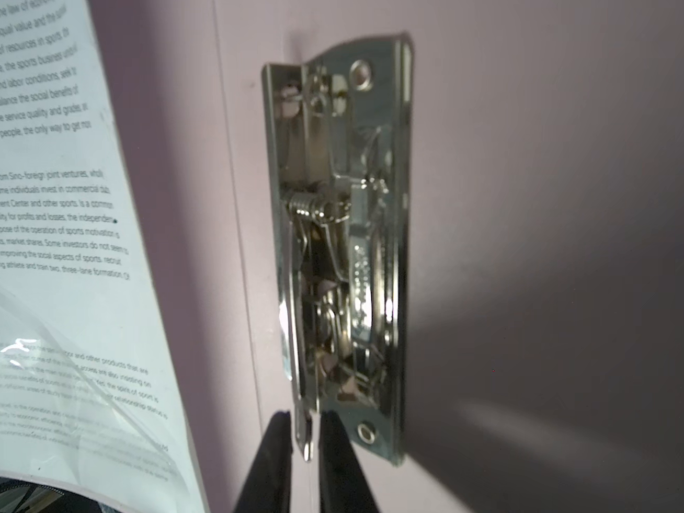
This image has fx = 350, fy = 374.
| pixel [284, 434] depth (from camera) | 8.5 centimetres |
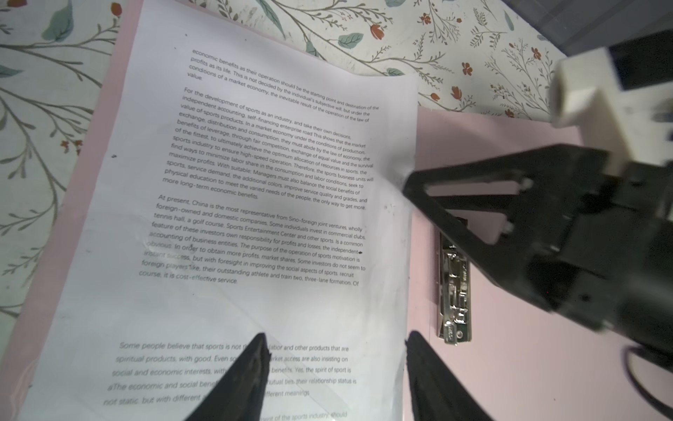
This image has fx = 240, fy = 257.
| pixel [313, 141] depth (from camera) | 19.4 centimetres |
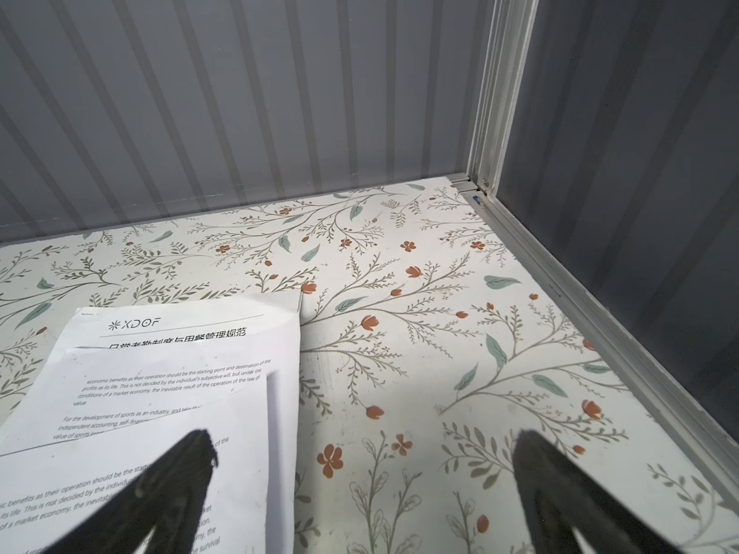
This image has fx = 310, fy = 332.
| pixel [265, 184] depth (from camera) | 45.2 centimetres |
